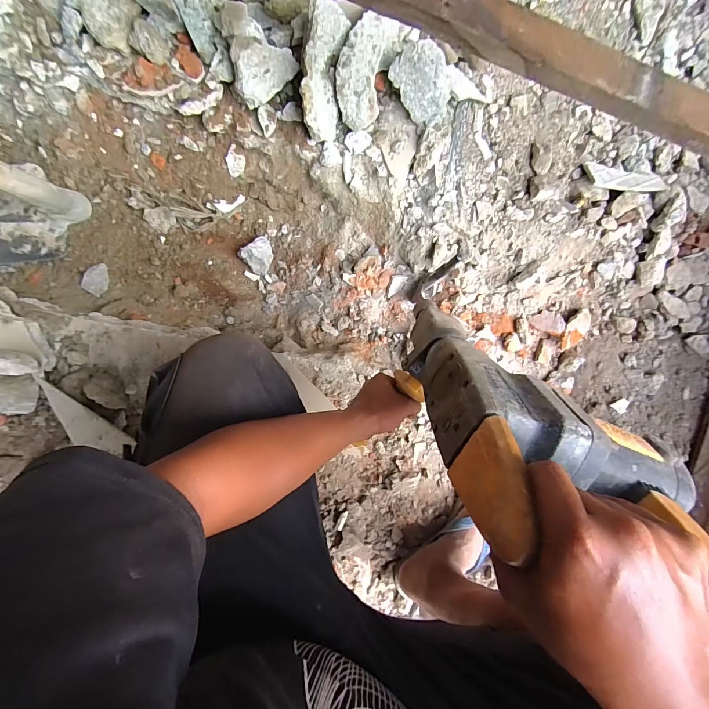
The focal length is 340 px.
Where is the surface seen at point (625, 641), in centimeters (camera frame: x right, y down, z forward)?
(12.2, 12.9, 15.3)

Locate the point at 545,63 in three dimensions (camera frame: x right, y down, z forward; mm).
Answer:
(209, -319, 372)

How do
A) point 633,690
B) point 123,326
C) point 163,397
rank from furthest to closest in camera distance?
point 123,326, point 163,397, point 633,690

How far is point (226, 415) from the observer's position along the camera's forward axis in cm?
35.3

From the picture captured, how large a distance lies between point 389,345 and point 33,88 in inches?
29.92

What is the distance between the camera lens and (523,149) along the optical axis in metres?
0.627

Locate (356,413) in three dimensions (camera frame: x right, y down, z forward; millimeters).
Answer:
(2, 72, 411)

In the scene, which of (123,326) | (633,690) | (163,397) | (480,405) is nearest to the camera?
(633,690)

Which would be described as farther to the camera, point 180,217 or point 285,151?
point 180,217

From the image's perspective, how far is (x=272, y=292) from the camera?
0.751 m

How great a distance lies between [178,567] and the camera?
0.177 metres

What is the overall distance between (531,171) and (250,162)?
51.9cm

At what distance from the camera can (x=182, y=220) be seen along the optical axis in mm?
691

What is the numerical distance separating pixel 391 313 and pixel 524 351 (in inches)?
11.85

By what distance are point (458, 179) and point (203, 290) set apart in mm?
544

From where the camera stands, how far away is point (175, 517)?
206 mm

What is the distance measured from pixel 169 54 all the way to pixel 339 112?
0.271 metres

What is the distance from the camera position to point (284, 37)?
535 mm

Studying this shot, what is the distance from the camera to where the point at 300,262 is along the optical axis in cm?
75.2

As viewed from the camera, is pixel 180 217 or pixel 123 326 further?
pixel 180 217

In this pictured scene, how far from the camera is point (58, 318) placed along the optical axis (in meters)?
0.561

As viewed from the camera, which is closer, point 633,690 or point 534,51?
point 633,690

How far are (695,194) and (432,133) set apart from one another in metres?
0.592
